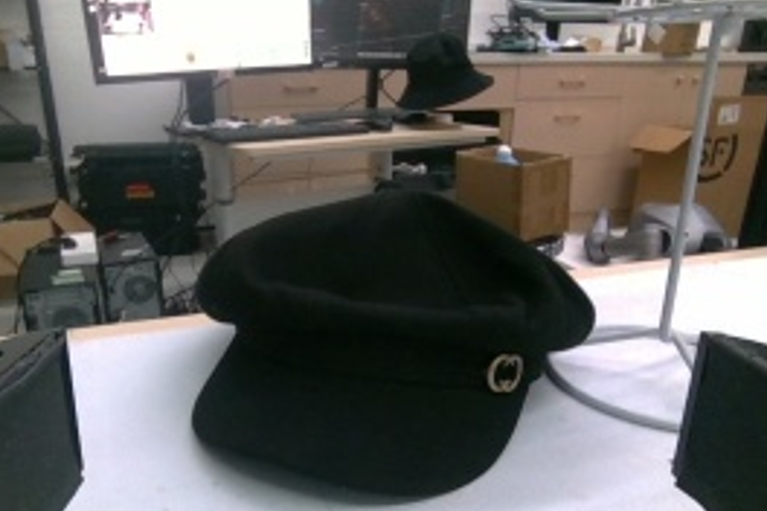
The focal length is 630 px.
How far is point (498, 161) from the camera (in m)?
1.502
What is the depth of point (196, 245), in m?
2.883
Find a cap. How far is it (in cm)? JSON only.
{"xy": [390, 335], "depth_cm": 29.9}
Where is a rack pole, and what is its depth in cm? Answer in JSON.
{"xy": [690, 178], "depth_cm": 34.3}
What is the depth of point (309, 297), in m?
0.307
